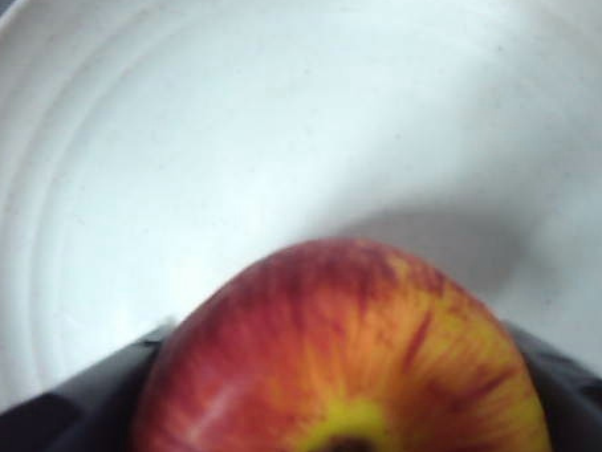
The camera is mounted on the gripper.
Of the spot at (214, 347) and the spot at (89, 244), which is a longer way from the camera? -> spot at (89, 244)
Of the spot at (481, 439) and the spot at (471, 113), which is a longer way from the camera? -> spot at (471, 113)
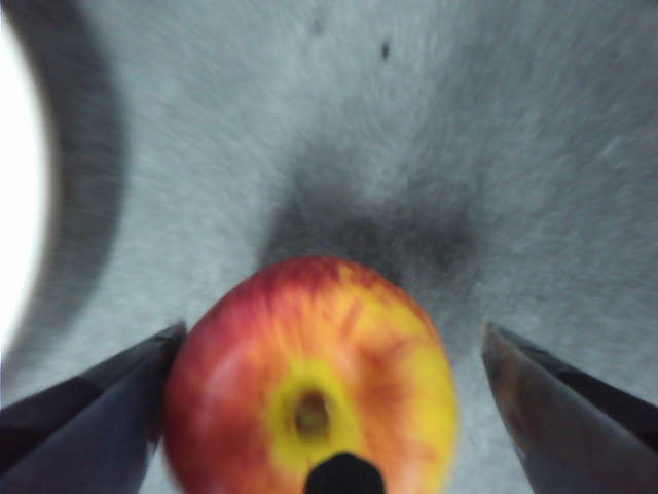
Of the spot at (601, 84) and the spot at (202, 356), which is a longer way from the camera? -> spot at (601, 84)
